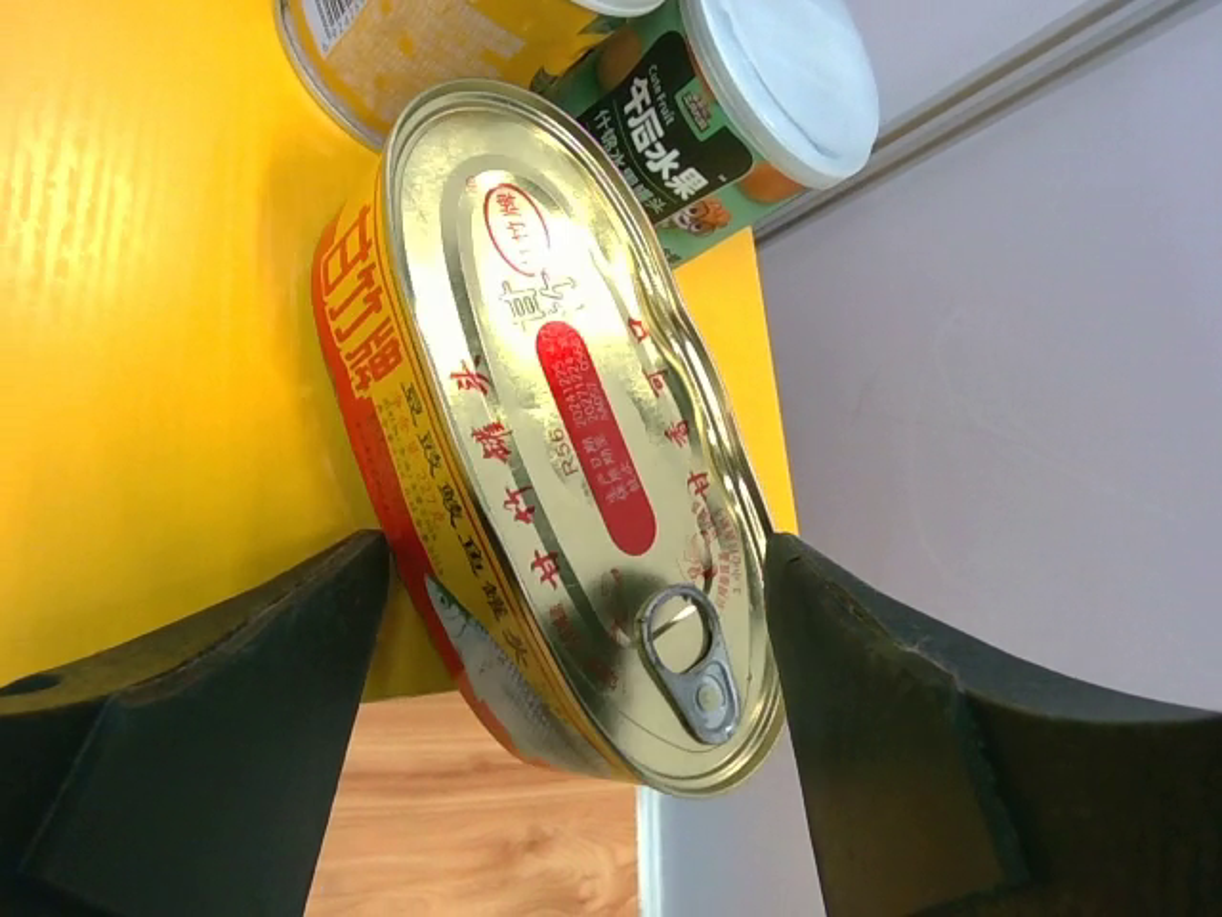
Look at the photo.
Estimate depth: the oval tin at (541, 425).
approx. 13.9cm
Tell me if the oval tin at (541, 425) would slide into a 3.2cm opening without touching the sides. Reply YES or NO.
NO
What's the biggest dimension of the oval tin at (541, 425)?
approx. 13.6cm
